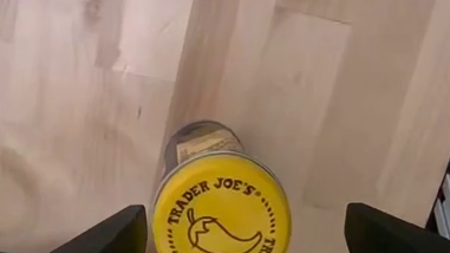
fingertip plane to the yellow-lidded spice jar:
0.019 metres
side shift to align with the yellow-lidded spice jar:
left 0.005 metres
